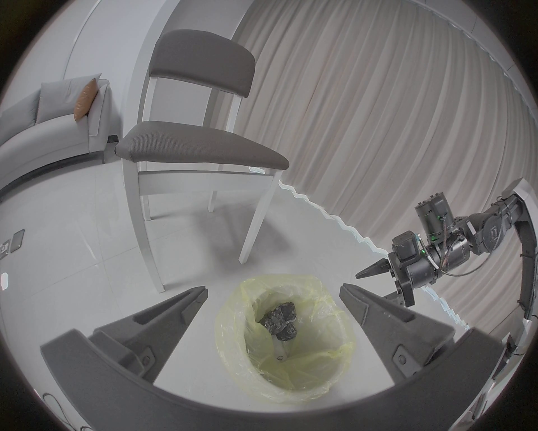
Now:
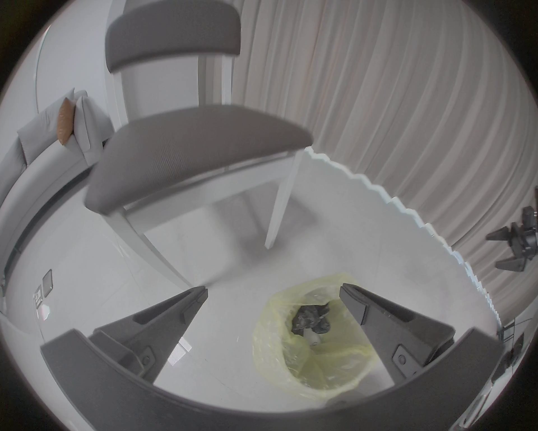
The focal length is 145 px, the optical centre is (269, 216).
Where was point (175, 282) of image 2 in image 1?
[148, 263]
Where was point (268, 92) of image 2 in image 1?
[265, 133]
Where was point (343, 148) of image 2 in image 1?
[322, 190]
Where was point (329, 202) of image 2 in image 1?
[303, 234]
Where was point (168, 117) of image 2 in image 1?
[185, 126]
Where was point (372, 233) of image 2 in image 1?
[342, 266]
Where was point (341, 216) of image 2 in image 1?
[313, 247]
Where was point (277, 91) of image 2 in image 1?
[273, 133]
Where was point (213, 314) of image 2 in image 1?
hidden
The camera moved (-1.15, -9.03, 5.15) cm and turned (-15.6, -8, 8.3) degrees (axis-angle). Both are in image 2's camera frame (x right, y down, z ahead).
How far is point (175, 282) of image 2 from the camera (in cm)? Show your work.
In image 1: (148, 263)
Lens distortion: too large to triangulate
Estimated depth ~ 29.7 cm
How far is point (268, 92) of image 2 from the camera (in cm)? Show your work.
In image 1: (265, 133)
Lens distortion: too large to triangulate
Estimated depth ~ 112.6 cm
